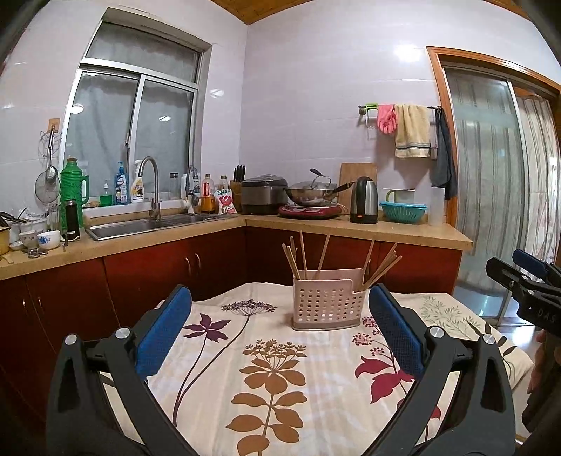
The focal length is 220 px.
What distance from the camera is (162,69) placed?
1.254 m

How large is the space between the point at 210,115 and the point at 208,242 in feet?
3.840

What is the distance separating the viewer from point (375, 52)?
44.11 inches

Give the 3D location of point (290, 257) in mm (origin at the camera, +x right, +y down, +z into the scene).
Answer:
(20, 67, 457)

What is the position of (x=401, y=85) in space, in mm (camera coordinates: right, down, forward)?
(838, -978, 1092)

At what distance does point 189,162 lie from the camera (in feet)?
5.280

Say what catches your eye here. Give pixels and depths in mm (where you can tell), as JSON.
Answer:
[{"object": "teal colander", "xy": [403, 210], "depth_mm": 1012}, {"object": "wok", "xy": [311, 195], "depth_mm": 1200}, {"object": "sink", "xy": [140, 225]}, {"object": "L-shaped kitchen counter", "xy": [351, 227], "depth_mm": 919}, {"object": "pale pink perforated utensil holder", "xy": [327, 302], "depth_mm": 489}, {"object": "flower-print tablecloth", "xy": [265, 369], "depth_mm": 369}]

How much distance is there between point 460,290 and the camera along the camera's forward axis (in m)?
1.227

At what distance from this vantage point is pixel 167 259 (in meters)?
0.790

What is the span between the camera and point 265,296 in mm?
725

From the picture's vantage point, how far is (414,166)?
116.6 centimetres

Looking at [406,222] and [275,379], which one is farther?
[406,222]

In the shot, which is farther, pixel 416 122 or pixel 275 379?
pixel 416 122

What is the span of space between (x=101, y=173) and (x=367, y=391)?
5.510 feet

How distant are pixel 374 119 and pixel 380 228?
0.821 m

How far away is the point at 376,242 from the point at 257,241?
0.632 metres

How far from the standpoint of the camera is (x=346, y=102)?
4.368 ft
